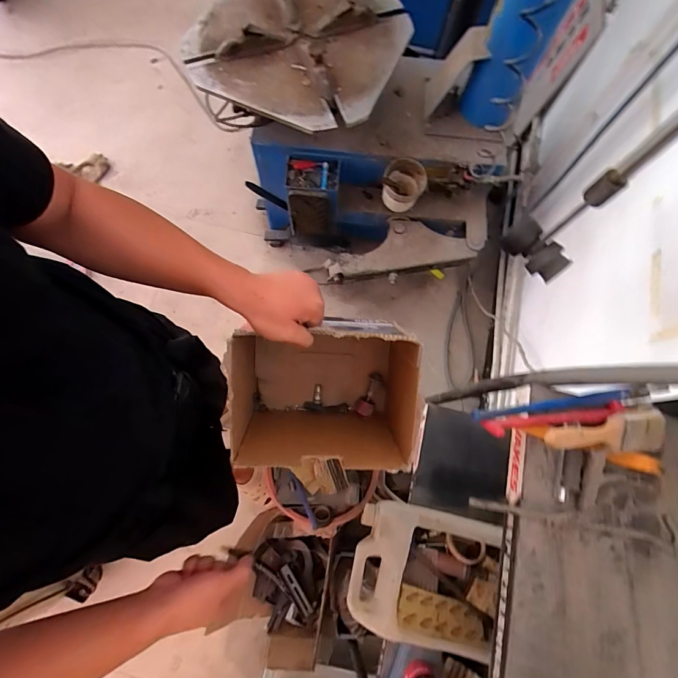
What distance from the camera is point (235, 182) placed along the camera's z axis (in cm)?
152.6

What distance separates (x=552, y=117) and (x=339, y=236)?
3.007ft

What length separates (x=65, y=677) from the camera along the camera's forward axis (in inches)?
14.08

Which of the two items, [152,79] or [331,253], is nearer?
[331,253]

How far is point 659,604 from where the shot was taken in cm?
46.7

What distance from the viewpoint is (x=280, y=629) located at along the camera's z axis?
1.10 meters

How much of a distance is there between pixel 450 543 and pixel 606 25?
1.48 m

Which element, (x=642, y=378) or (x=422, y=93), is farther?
(x=422, y=93)

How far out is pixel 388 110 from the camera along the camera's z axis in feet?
3.53

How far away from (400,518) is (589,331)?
74.2cm

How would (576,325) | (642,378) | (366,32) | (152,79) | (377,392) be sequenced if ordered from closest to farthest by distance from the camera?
(642,378) → (377,392) → (366,32) → (576,325) → (152,79)

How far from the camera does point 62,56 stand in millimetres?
1562

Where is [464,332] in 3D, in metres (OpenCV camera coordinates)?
(0.487, -0.025, 1.460)

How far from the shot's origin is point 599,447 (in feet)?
1.56

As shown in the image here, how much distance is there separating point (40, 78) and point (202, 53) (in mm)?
1182

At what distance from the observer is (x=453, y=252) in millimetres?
1168

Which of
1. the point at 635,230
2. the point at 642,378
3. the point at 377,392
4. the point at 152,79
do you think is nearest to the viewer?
the point at 642,378

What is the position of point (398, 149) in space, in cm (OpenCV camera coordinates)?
(16.9, -53.7, 106.6)

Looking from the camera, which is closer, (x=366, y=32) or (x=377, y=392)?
(x=377, y=392)

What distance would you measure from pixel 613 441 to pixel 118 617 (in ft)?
2.01

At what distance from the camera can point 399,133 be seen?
1.08 metres

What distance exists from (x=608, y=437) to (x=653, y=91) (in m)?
0.85

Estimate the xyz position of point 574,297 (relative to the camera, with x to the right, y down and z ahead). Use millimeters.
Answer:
(664, -118, 1065)
